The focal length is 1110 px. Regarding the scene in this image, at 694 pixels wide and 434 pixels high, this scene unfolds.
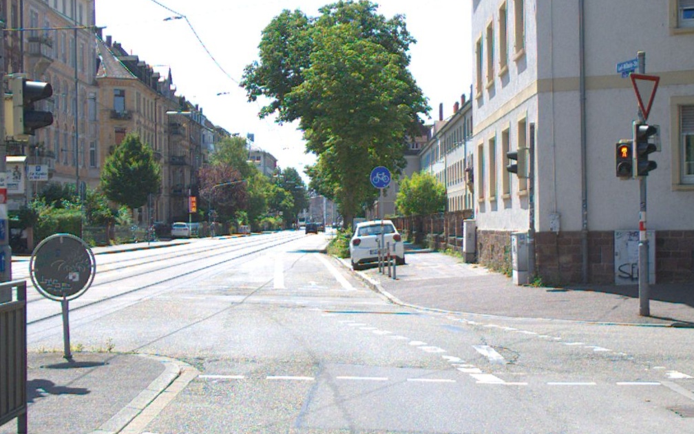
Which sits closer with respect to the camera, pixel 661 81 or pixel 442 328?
pixel 442 328

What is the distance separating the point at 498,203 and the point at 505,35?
425cm

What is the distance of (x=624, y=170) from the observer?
721 inches

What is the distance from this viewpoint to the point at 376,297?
24.1 meters

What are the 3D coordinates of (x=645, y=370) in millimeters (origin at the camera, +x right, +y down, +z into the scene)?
(3204, 1575, 11882)

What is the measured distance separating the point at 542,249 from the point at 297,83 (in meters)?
39.1

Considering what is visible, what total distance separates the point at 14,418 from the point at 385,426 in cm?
279

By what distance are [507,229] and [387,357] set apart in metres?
15.7

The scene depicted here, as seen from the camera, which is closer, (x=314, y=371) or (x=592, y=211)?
(x=314, y=371)

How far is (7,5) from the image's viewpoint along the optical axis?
72.7 meters

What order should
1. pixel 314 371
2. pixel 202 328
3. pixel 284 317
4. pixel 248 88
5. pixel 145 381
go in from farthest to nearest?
pixel 248 88
pixel 284 317
pixel 202 328
pixel 314 371
pixel 145 381

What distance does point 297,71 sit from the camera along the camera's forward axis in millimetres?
60766

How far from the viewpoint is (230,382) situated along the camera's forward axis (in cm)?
1086

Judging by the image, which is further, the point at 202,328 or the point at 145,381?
the point at 202,328

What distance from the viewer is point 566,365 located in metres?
12.4

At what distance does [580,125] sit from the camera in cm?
2304

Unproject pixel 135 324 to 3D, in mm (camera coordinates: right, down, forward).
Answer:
(-3114, 1518, 16455)

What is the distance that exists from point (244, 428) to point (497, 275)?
19.3m

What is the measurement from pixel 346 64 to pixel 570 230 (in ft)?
106

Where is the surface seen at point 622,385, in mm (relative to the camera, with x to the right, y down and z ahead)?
(2694, 1566, 10836)

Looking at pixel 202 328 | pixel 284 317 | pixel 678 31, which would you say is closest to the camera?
pixel 202 328

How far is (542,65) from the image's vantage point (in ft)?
76.3

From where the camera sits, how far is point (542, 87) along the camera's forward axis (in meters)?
23.2
